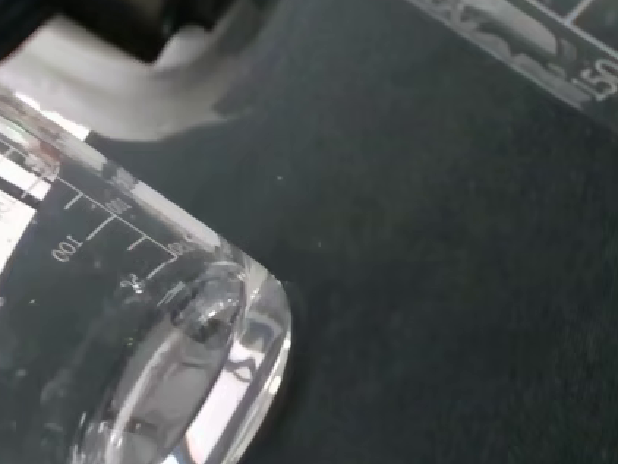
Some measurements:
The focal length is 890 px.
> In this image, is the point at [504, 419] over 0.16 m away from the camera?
no
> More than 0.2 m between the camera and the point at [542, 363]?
no
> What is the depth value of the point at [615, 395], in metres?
0.111
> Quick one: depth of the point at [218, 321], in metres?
0.178
